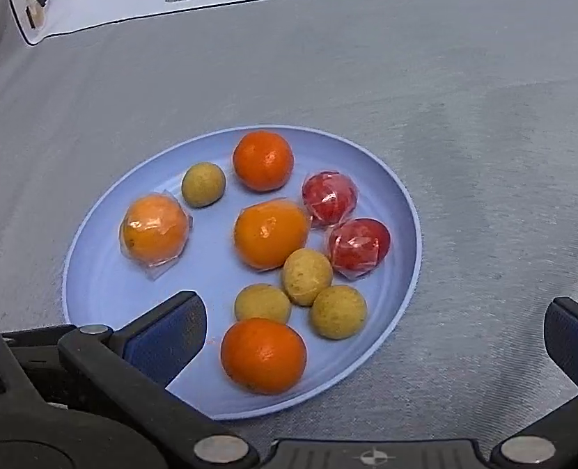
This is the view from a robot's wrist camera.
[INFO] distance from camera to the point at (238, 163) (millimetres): 324
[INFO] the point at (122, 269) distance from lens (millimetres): 308
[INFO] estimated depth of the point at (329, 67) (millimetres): 420
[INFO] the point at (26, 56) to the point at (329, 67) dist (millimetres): 390
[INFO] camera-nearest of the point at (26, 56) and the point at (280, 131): point at (280, 131)
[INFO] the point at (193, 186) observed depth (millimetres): 322
